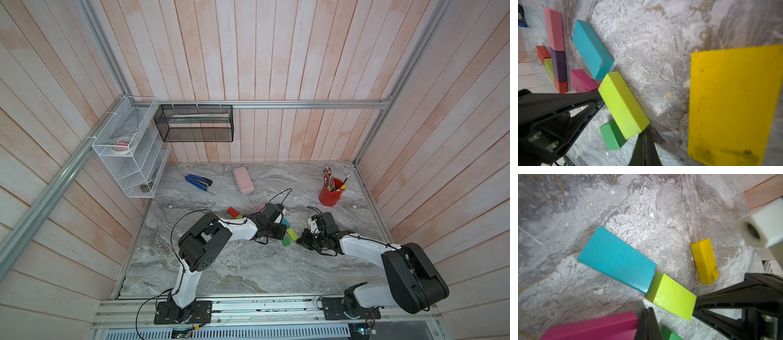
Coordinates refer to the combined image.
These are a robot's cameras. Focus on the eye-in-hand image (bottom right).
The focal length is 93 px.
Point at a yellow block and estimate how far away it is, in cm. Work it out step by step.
Pixel: (704, 262)
Endpoints: (700, 241), (711, 284)
Apparent size = √((711 - 700)² + (284 - 241)²) = 44 px
Actual size ≈ 6.0 cm
Distance = focal length × actual size / apparent size = 93 × 6.0 / 44 = 12.7 cm
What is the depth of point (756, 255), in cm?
30.0
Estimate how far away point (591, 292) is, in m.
0.076
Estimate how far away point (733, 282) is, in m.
0.205
